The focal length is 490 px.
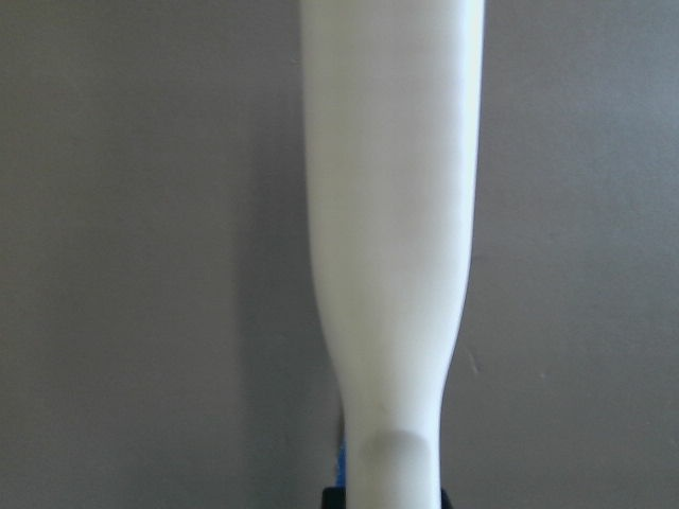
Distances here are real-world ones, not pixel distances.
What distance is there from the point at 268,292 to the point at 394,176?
0.173 meters

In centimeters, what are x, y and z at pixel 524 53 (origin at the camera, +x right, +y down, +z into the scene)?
(10.5, -11.4, 27.9)

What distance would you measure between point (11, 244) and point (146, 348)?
0.313 ft

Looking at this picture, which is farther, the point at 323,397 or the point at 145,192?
the point at 323,397

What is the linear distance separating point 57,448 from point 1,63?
0.737ft

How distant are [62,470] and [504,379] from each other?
28.2 centimetres

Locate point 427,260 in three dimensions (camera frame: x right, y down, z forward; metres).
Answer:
(0.024, 0.002, 0.138)

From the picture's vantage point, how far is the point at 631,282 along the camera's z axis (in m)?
0.308

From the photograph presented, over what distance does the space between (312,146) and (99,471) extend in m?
0.271

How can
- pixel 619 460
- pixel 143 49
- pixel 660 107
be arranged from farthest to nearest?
pixel 619 460, pixel 660 107, pixel 143 49

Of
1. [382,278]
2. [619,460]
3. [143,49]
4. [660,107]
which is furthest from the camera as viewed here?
[619,460]

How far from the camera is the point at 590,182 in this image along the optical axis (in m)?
0.295

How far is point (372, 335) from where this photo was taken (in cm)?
13.9

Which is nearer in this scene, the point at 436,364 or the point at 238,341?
the point at 436,364

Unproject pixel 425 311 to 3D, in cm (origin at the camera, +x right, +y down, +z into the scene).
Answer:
(2.4, 1.7, 13.9)

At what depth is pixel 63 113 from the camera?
267 millimetres

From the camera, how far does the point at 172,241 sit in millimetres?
283

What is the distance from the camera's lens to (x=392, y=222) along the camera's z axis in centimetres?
13.6

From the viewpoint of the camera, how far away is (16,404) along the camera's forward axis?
0.293 m

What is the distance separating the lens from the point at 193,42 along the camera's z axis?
0.265 meters

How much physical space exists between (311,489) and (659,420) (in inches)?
9.26

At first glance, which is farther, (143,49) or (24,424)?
(24,424)

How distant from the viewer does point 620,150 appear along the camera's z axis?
0.959ft
